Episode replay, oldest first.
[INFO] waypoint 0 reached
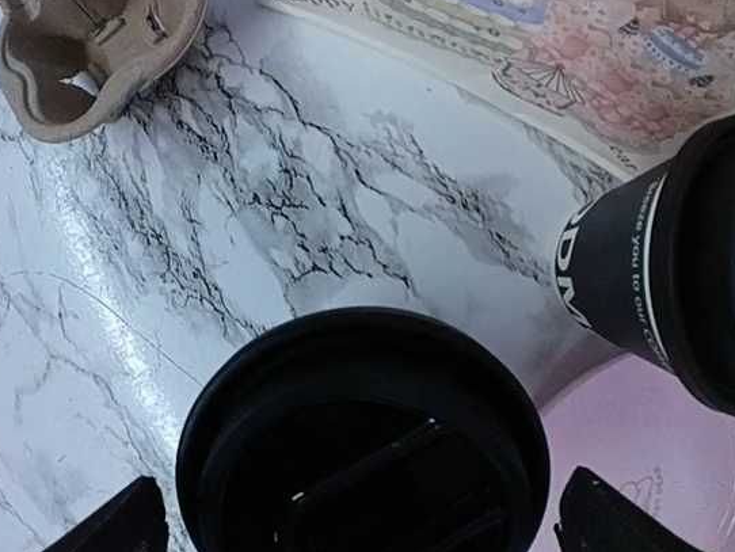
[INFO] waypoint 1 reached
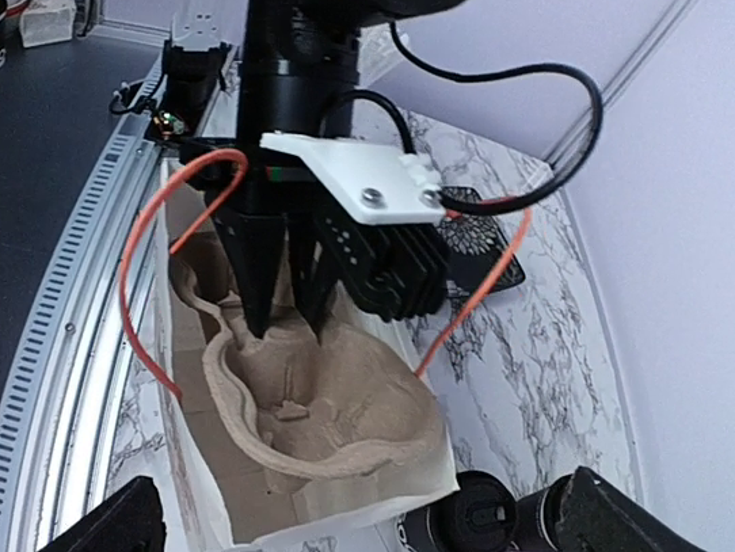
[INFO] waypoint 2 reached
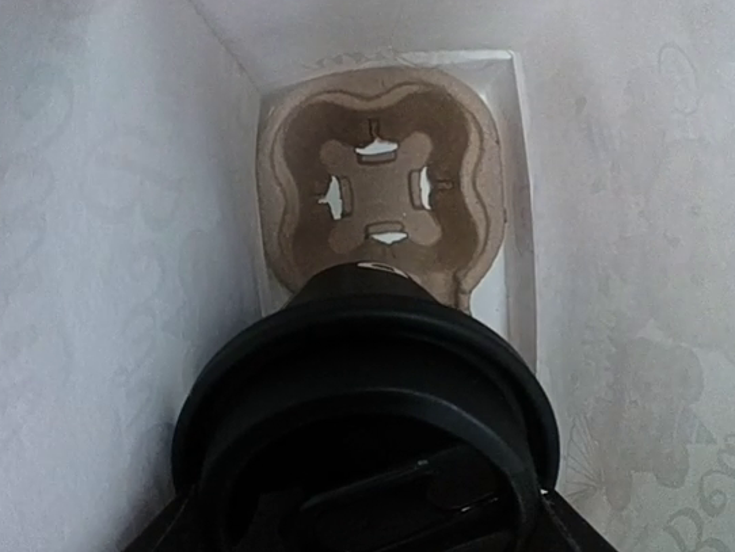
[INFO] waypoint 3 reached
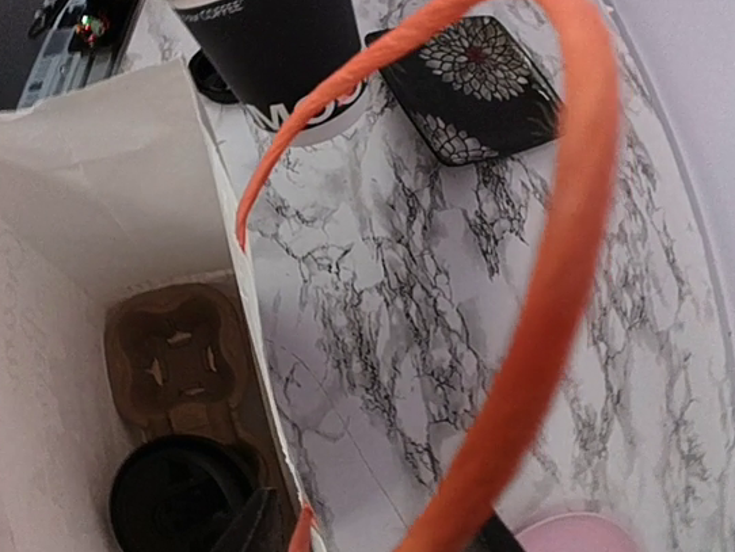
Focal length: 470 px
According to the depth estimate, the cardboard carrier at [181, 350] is 14.0 inches from the camera.
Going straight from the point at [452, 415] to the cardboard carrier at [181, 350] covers 9.1 inches.
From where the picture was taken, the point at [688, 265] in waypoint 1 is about 25.0 inches away.
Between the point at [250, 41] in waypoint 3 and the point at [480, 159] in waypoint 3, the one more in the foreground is the point at [250, 41] in waypoint 3.
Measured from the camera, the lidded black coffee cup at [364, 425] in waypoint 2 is 3.0 inches away.
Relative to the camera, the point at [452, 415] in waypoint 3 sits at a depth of 14.9 inches.
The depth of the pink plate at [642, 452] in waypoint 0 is 8.1 inches.
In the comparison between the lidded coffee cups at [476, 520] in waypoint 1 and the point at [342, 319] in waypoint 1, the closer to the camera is the point at [342, 319] in waypoint 1.
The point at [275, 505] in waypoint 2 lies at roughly 3.1 inches from the camera.
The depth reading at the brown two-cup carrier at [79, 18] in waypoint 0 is 7.3 inches.
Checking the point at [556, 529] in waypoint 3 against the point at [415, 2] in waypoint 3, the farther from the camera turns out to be the point at [415, 2] in waypoint 3.
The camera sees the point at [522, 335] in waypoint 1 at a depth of 26.0 inches.
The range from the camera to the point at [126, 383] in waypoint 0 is 8.1 inches.
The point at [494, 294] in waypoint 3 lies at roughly 16.5 inches from the camera.
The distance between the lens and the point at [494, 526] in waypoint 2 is 3.1 inches.
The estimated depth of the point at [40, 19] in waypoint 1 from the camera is 22.9 inches.
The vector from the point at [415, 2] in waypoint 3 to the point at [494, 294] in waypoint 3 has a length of 15.7 inches.
